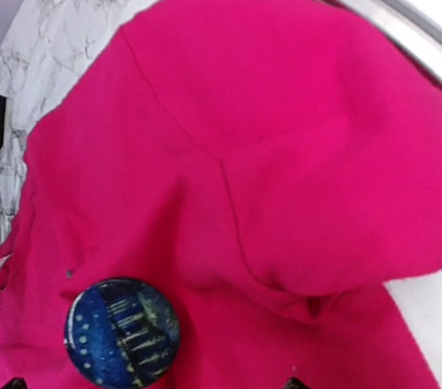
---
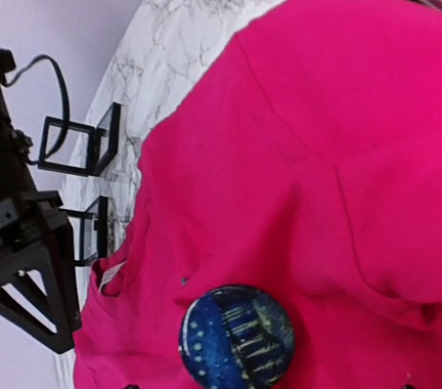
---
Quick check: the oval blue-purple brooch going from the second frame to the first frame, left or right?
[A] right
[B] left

[B]

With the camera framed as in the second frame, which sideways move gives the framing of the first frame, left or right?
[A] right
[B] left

[A]

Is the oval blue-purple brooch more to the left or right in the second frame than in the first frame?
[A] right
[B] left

[A]

